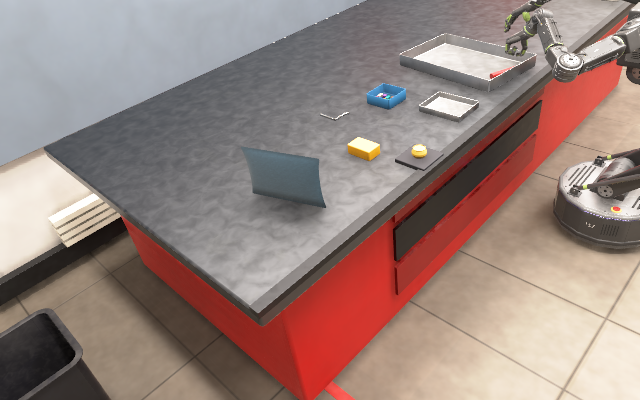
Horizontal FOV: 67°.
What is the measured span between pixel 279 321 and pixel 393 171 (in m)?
0.677

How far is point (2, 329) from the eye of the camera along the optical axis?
2588mm

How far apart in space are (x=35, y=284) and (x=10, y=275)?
14.0cm

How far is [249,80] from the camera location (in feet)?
8.518

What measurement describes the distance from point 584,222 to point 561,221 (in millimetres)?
146

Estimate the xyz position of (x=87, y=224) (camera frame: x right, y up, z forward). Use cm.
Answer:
(-136.9, -14.4, 283.0)

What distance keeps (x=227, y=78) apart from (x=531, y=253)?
1.895 metres

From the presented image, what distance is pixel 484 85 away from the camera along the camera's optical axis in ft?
7.010

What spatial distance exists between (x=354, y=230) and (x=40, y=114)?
6.216 ft

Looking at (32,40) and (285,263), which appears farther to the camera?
(32,40)

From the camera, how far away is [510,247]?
2600mm

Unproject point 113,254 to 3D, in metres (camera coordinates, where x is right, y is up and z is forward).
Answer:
(-1.277, -0.337, 2.972)

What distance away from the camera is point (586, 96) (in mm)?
3339

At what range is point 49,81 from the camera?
244.3 centimetres

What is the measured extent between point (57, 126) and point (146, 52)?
25.13 inches

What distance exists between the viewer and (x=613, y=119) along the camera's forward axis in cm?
347.5

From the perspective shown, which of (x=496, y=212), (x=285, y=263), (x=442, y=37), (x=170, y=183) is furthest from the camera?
(x=496, y=212)

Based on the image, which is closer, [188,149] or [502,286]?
[188,149]

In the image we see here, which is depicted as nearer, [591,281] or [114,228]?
[591,281]

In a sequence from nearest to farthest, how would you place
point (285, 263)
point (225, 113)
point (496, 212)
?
1. point (285, 263)
2. point (225, 113)
3. point (496, 212)

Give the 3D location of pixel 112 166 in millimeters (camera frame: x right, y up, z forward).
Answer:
(-880, 142, 2039)

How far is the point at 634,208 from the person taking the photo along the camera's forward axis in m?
2.363

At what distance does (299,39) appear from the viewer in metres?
3.021
